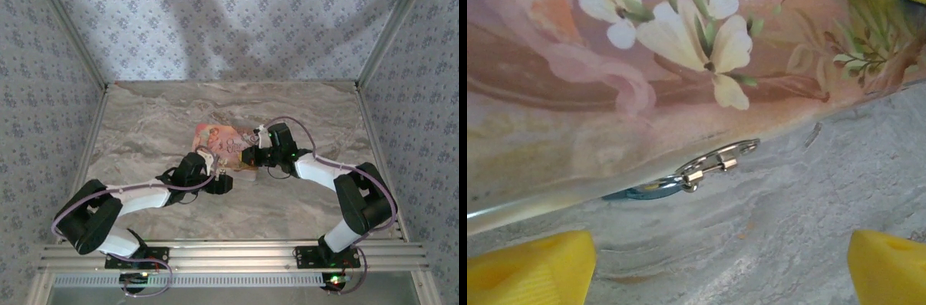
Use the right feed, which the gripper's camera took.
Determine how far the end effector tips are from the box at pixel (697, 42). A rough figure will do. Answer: 6 centimeters
